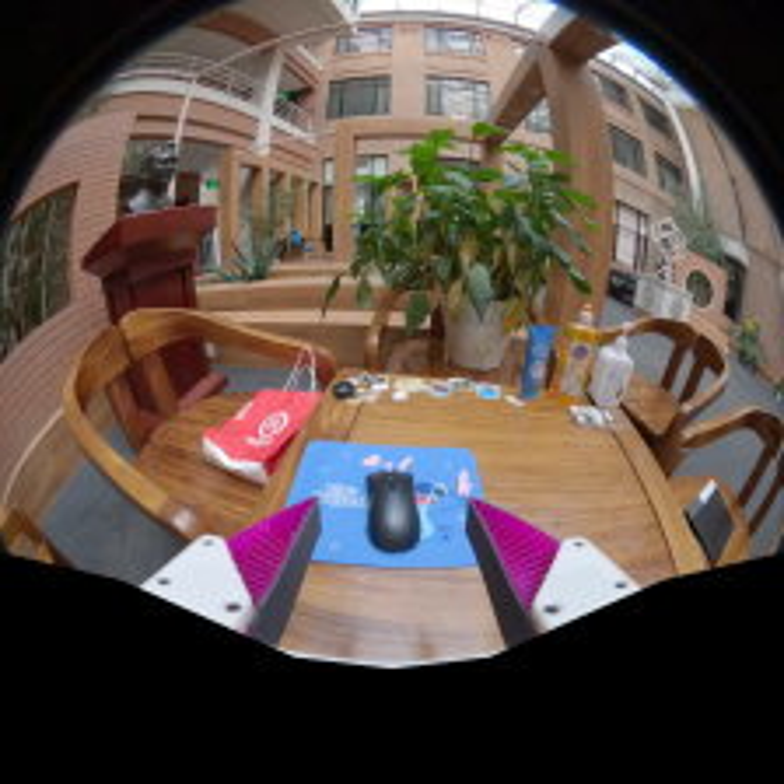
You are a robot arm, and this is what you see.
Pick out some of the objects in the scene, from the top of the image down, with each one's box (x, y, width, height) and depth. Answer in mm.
- orange liquid bottle: [550, 304, 48, 102]; 535 mm
- wooden chair: [63, 308, 245, 231]; 567 mm
- white pump bottle: [588, 322, 46, 84]; 536 mm
- blue tube: [522, 326, 34, 73]; 553 mm
- small sticker: [476, 382, 24, 17]; 640 mm
- red paper bag: [203, 388, 115, 95]; 634 mm
- blue mouse pad: [287, 441, 196, 126]; 413 mm
- black computer mouse: [368, 472, 52, 81]; 306 mm

